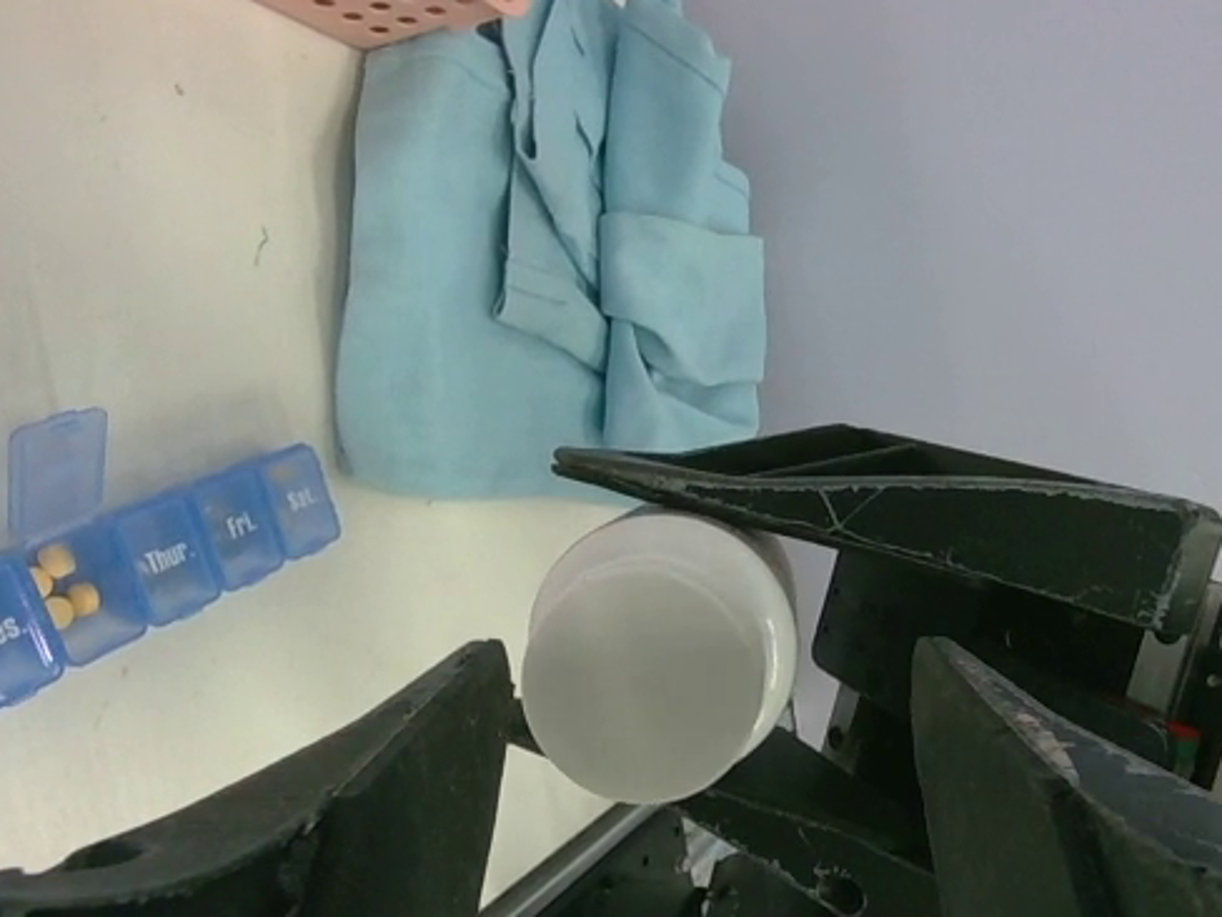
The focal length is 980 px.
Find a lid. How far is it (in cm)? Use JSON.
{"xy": [58, 454], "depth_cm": 26.8}
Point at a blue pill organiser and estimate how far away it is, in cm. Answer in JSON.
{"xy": [146, 562], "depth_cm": 30.5}
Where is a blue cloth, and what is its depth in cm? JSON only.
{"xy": [559, 254], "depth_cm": 53.2}
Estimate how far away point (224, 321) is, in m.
0.36
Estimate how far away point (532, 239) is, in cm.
50.2
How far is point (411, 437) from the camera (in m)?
0.43
